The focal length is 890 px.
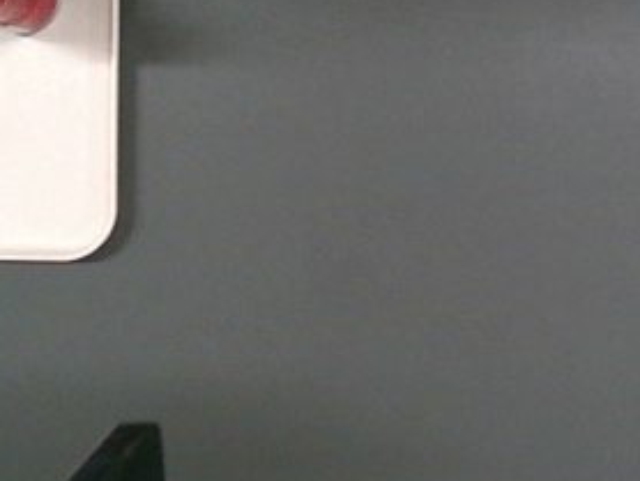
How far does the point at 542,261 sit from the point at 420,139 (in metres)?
0.12

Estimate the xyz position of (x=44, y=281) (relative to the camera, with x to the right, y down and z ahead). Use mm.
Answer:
(-179, 25, 635)

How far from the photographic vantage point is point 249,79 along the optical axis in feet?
1.97

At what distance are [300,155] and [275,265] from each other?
75mm

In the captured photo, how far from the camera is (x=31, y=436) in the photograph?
2.121ft

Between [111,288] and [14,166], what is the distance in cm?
10.4

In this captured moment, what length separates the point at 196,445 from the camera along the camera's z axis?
630mm

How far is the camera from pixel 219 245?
614mm

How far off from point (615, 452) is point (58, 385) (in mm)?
374

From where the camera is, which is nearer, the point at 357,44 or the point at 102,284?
the point at 357,44

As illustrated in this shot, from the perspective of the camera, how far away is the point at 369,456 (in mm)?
613

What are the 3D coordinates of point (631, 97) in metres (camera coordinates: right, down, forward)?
(0.207, -0.094, 0.561)

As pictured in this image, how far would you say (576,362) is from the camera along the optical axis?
0.58 m

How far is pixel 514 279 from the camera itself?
586mm

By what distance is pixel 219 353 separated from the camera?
621 mm

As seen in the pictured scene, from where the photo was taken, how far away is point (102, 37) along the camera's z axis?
0.61m

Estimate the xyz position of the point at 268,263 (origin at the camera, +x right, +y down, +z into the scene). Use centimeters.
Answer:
(-3.2, 1.4, 61.0)

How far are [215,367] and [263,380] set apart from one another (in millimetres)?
33

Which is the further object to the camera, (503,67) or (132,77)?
(132,77)

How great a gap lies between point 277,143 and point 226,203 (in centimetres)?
5.2
